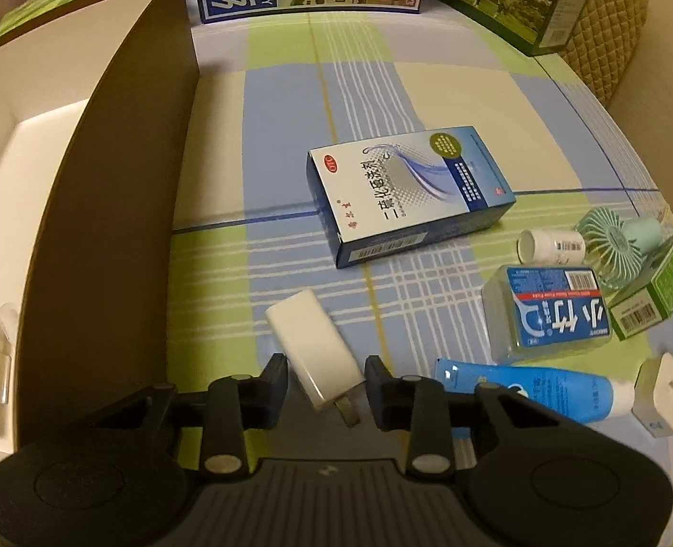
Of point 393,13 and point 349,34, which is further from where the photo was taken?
point 393,13

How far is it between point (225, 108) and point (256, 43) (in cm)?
11.6

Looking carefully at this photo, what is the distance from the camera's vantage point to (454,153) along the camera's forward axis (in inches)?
8.22

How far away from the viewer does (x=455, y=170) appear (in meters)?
0.204

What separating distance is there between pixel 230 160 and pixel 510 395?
235 millimetres

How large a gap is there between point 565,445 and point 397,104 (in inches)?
11.51

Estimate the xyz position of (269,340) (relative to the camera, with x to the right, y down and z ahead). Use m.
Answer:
(-0.038, 0.038, 0.194)

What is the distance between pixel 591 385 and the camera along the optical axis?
168 mm

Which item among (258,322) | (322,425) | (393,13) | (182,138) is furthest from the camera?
(393,13)

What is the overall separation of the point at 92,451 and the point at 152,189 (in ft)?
0.539

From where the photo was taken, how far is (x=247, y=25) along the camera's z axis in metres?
0.334

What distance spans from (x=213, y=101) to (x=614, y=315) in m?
0.370

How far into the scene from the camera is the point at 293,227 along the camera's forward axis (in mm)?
226

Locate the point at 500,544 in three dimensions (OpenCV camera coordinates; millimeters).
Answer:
(25, 41, 38)

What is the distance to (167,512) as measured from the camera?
0.043m

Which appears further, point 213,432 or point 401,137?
point 401,137

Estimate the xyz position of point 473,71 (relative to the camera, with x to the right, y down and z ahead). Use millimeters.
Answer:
(150, -219, 322)

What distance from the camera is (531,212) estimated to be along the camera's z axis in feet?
0.812

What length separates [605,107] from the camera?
63.2cm

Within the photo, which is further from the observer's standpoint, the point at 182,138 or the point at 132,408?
the point at 182,138

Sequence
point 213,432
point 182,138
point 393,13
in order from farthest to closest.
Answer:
point 393,13 > point 182,138 > point 213,432

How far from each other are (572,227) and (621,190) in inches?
4.53

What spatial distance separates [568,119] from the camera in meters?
0.309
